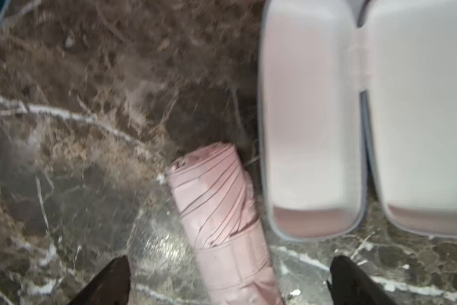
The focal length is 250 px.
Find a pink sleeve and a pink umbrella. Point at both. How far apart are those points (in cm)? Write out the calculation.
Pink sleeve: pixel (236, 252), depth: about 16.6 cm
Pink umbrella: pixel (222, 229), depth: about 16.7 cm
Difference across the image: about 1.6 cm
Depth difference = 16.7 - 16.6 = 0.1 cm
Total distance = sqrt(difference across the image^2 + depth difference^2) = sqrt(1.6^2 + 0.1^2) = 1.6 cm
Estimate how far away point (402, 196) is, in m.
0.204
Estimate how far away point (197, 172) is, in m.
0.168
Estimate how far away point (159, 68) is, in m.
0.217
